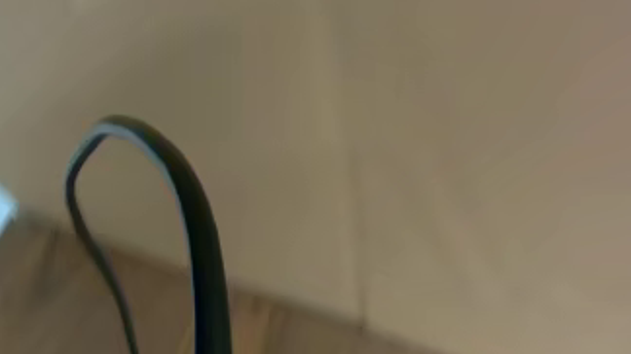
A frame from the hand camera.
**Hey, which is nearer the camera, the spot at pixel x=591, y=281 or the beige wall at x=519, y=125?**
The beige wall at x=519, y=125, it seems.

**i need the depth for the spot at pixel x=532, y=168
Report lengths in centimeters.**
It's about 32 centimeters away.

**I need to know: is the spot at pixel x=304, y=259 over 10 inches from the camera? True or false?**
true

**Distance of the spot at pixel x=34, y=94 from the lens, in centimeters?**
Roughly 43 centimeters from the viewpoint.

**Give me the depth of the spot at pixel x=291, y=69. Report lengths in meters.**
0.32 meters, roughly.

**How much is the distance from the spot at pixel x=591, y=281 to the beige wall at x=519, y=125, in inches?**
approx 5 inches

